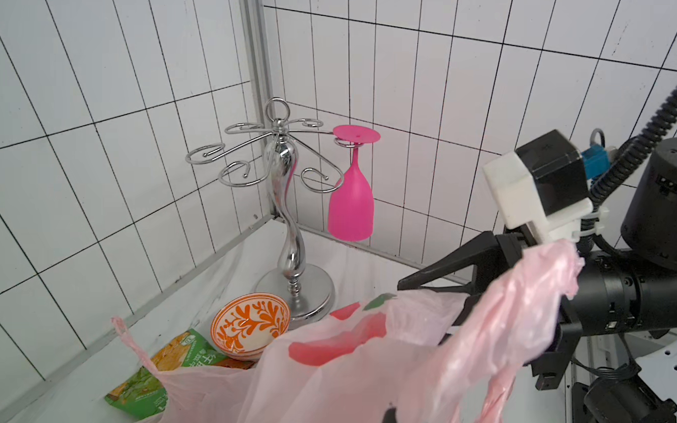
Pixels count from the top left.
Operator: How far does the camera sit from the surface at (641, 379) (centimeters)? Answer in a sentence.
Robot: The surface at (641, 379) appears at a camera distance of 33.4 centimetres.
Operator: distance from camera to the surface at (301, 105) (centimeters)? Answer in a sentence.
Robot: The camera's distance to the surface at (301, 105) comes out to 78.1 centimetres.
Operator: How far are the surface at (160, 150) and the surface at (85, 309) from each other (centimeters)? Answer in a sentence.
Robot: As the crow flies, the surface at (160, 150) to the surface at (85, 309) is 26.6 centimetres.
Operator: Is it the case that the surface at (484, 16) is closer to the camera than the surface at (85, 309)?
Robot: yes
